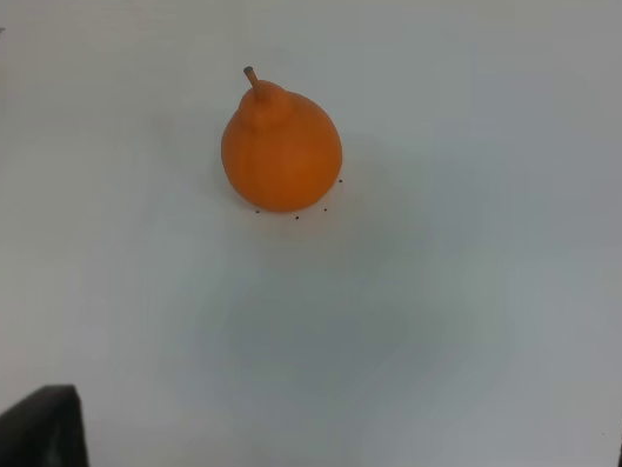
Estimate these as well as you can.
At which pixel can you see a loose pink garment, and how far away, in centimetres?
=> I can't tell, because I don't see any loose pink garment.
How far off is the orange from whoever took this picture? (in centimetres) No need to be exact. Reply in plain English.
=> The depth is 45 cm.
